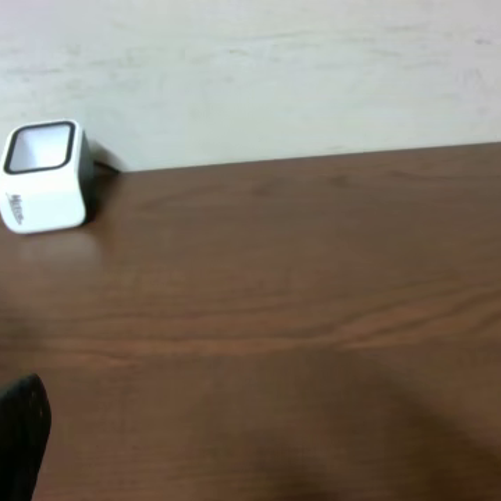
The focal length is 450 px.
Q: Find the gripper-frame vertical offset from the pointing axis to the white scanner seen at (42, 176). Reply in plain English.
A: The TCP, moving up or down in gripper coordinates to center on the white scanner seen at (42, 176), needs to go 2.0 inches down.
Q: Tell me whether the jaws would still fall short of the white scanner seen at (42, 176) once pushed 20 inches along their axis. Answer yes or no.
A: No
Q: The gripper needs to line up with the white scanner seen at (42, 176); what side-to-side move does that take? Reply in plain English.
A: I need to move sideways to line up with the white scanner seen at (42, 176), and the move is 9.2 inches left.
